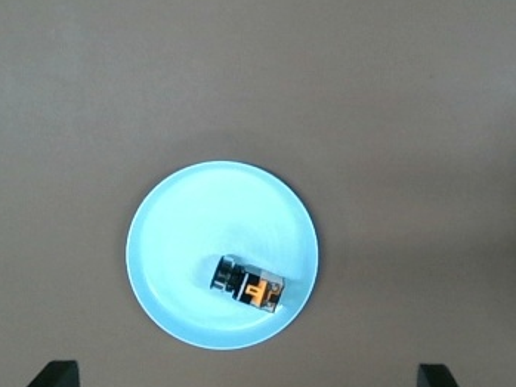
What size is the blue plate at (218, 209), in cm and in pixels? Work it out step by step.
Real size ≈ 18.7 cm
Opposite edges: (126, 255), (317, 255)
Apparent size = 317 - 126 = 191 px
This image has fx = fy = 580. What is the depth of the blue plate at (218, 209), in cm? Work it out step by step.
Distance = focal length * real size / apparent size = 580 * 18.7 / 191 = 56.8 cm
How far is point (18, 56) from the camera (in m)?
0.556
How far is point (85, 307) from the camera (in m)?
0.579
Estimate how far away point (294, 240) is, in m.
0.570
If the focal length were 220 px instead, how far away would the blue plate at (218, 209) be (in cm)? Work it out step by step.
Distance = focal length * real size / apparent size = 220 * 18.7 / 191 = 21.5 cm
